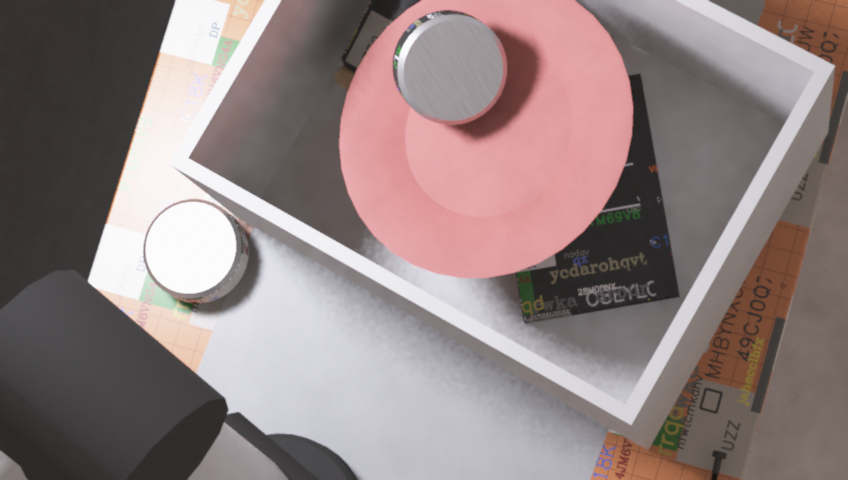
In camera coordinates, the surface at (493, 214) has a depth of 1.7 m.
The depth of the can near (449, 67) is 1.7 m.
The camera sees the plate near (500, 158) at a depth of 1.7 m.
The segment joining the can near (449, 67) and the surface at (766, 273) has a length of 0.3 m.
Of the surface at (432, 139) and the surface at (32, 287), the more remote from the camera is the surface at (432, 139).
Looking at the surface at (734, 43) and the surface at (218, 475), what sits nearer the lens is the surface at (218, 475).
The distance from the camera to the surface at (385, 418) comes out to 1.9 m.
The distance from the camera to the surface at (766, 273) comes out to 1.8 m.
